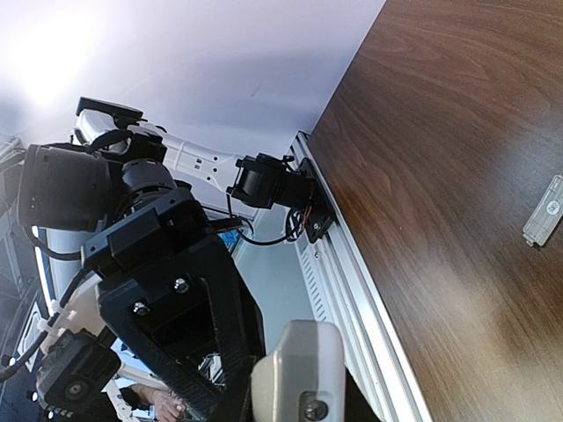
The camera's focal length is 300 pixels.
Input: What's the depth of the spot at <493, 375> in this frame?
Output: 0.177m.
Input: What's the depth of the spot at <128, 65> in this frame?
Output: 0.534m.
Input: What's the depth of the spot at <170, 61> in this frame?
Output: 0.547m.
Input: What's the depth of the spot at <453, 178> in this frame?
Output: 0.278m.
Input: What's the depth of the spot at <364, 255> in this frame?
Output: 0.381m.
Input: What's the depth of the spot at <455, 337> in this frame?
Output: 0.225m.
